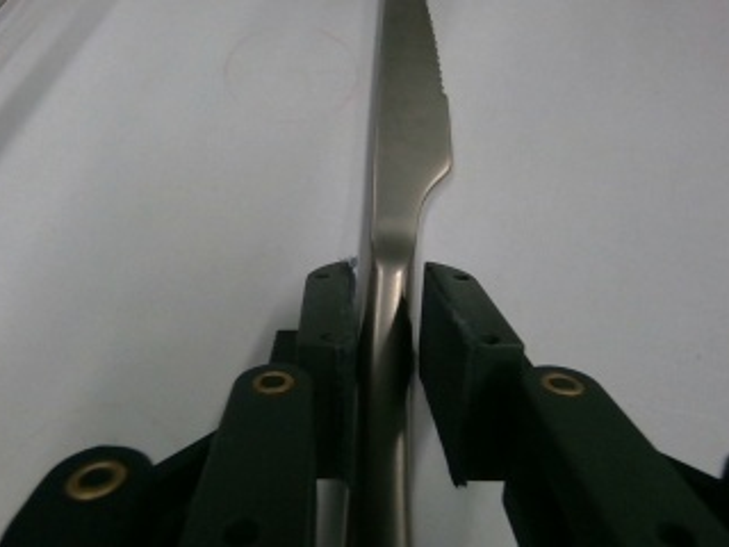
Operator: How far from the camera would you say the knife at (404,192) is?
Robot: 117 mm
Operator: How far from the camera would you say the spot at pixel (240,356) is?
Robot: 109 mm
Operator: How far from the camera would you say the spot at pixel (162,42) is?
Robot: 149 mm
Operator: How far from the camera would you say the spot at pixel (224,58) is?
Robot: 148 mm
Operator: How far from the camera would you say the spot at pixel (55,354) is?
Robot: 106 mm
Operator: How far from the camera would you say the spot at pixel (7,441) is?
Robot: 97 mm
